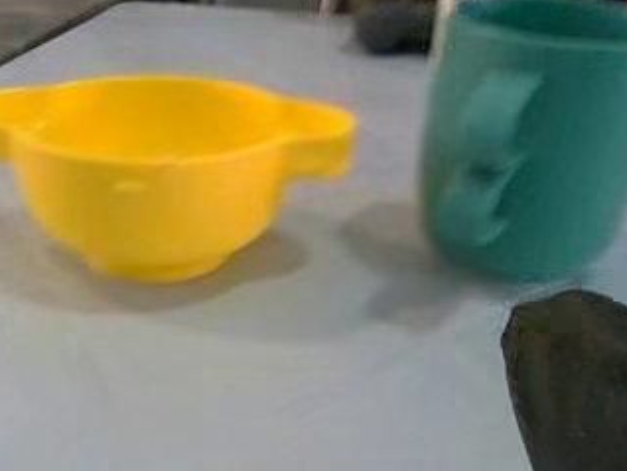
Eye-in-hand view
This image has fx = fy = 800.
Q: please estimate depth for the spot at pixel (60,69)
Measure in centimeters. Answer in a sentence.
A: The spot at pixel (60,69) sits about 57.3 cm away.
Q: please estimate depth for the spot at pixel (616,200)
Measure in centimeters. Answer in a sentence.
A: The spot at pixel (616,200) sits about 29.9 cm away.
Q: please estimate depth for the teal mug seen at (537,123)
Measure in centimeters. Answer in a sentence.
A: The teal mug seen at (537,123) sits about 27.5 cm away.
